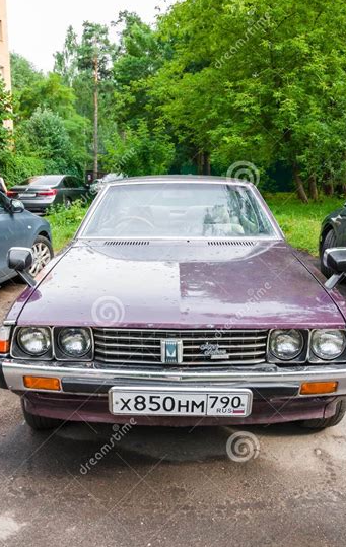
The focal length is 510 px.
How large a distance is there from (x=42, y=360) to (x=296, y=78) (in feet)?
44.9

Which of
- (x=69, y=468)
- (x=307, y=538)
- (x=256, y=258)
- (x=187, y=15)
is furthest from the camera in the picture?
(x=187, y=15)

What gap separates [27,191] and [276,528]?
1390cm

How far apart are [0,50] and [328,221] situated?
2730cm

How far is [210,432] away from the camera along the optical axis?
3.17 m

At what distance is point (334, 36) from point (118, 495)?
14669 millimetres

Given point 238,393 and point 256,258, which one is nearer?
point 238,393

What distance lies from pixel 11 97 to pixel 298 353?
15.3 m

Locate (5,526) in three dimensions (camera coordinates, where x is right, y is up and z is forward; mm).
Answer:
(-759, -1143, 2341)

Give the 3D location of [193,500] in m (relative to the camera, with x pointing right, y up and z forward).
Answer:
(0.10, -1.12, 2.55)

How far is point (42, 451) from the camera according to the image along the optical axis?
298 cm

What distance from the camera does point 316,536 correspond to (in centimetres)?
230

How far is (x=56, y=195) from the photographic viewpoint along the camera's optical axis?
15.1 m

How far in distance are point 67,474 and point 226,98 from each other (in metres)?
14.4

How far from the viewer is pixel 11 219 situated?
6.31m

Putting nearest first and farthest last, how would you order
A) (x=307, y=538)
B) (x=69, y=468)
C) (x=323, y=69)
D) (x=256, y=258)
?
(x=307, y=538) < (x=69, y=468) < (x=256, y=258) < (x=323, y=69)

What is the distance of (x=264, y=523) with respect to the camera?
238cm

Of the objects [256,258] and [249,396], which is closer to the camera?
[249,396]

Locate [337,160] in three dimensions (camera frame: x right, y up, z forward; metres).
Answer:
(4.10, 2.81, 12.50)

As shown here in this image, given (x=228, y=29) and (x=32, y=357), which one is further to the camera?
(x=228, y=29)

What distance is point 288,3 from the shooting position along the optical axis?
13.8 meters

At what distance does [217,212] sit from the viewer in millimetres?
3954

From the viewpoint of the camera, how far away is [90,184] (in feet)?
65.4
